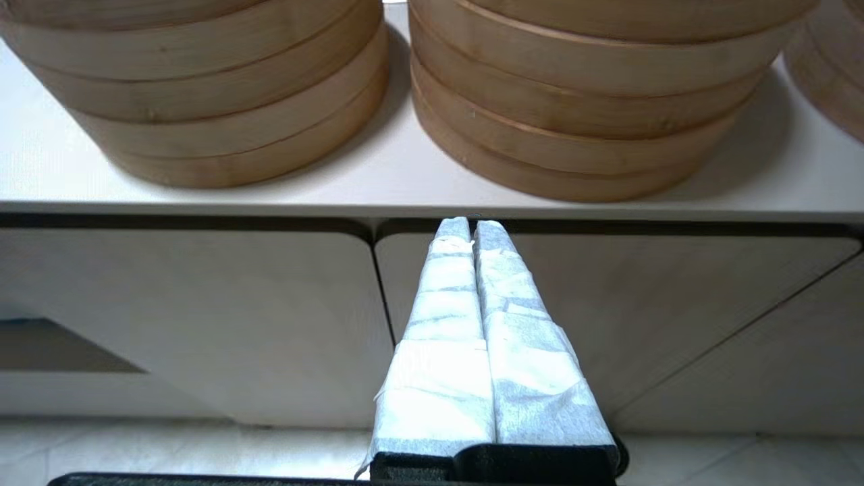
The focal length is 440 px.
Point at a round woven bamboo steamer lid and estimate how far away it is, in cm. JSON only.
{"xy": [622, 68], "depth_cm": 23.9}
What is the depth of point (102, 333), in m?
0.62
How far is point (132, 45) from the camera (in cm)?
25.4
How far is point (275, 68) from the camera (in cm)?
28.8
